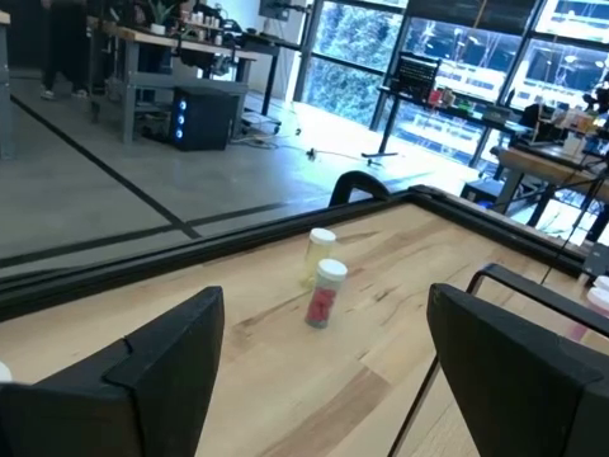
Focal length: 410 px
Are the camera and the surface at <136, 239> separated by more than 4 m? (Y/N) N
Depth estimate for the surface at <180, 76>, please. Roughly 3.14 m from the viewpoint.
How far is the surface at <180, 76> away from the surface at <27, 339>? Around 3.20 m, point to point.
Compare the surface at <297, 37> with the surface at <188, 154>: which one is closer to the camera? The surface at <188, 154> is closest.
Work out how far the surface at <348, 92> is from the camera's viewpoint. About 4.25 m.
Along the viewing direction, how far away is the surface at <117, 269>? Roughly 0.37 m from the viewpoint.
